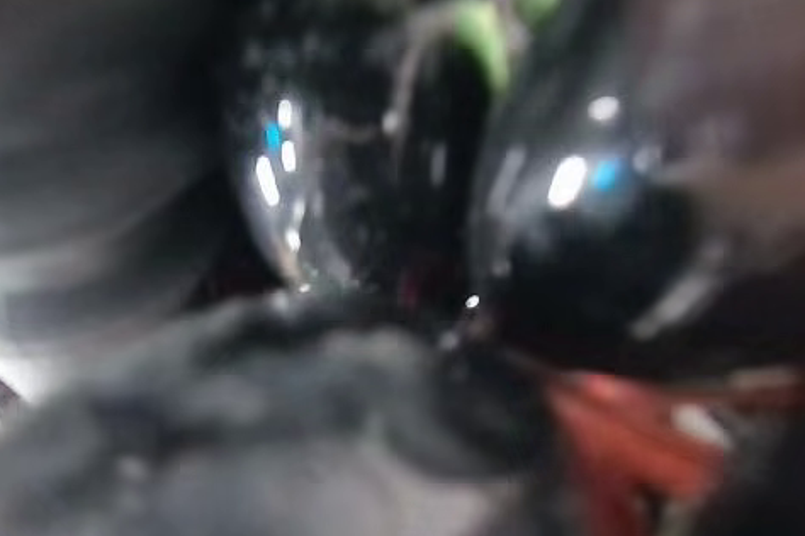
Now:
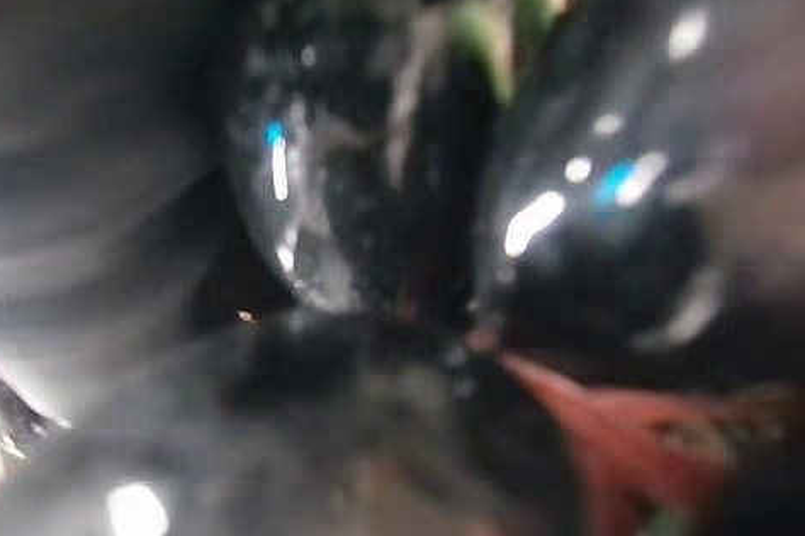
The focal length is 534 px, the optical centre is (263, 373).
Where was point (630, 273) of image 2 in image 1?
on the gripper
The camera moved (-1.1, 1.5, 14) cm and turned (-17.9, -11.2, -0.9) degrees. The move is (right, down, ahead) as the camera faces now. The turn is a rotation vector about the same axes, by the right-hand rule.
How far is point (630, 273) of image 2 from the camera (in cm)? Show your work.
Match in image 1: it moves with the camera, so can't triangulate
Depth ≈ 5.7 cm
